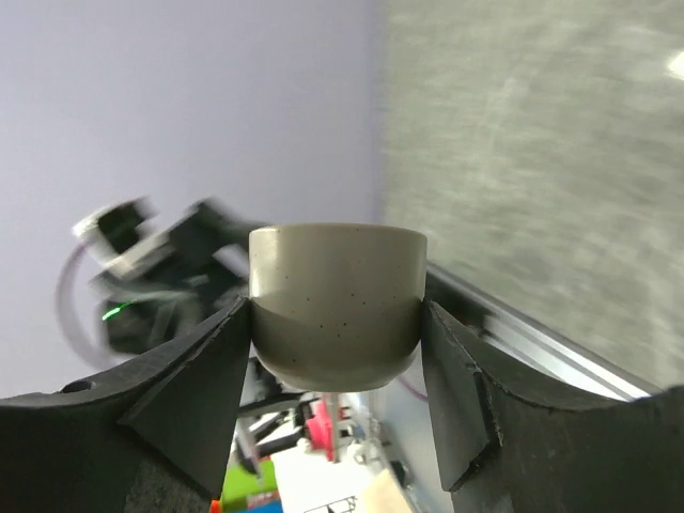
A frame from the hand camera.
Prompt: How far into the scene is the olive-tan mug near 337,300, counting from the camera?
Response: about 12.4 cm

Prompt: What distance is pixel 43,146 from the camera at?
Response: about 68.1 cm

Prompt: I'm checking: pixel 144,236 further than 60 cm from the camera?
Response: no

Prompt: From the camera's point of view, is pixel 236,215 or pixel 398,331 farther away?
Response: pixel 236,215

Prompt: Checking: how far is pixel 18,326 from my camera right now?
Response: about 73.3 cm

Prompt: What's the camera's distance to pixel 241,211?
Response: about 81.2 cm

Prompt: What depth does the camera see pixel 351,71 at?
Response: about 81.2 cm

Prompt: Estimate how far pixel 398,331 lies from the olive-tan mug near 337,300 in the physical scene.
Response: about 2.3 cm

